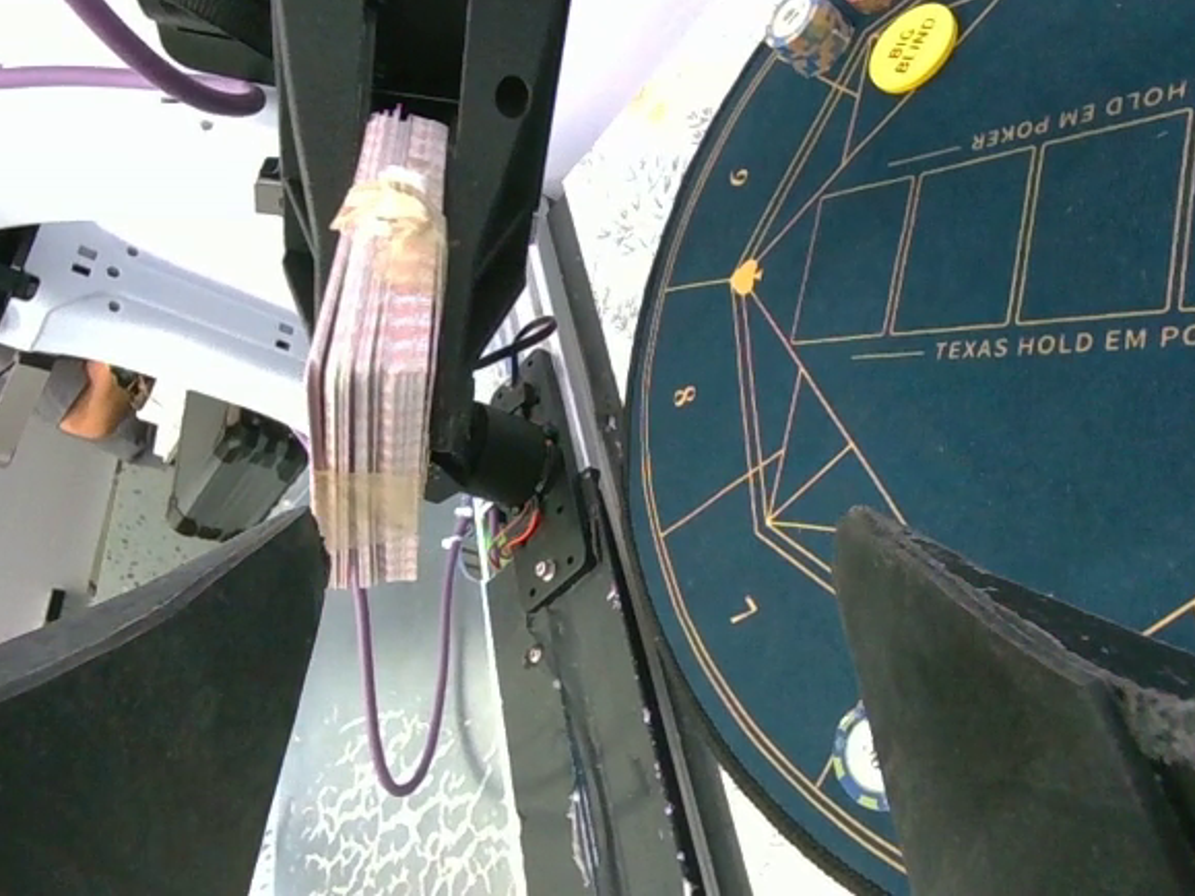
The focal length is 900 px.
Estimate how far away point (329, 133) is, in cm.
19.5
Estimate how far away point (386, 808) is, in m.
0.648
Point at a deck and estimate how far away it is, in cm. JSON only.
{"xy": [380, 360], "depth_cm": 14.8}
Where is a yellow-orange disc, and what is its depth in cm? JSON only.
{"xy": [909, 50], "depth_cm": 48.0}
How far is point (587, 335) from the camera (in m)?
0.657
